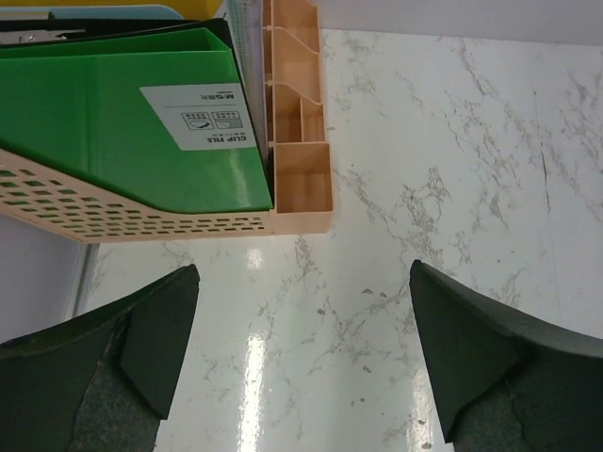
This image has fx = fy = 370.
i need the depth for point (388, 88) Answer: approx. 53.5 centimetres
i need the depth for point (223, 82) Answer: approx. 19.2 centimetres
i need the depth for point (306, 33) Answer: approx. 54.8 centimetres
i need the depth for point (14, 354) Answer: approx. 6.3 centimetres
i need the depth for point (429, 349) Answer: approx. 12.8 centimetres
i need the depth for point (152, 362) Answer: approx. 10.5 centimetres
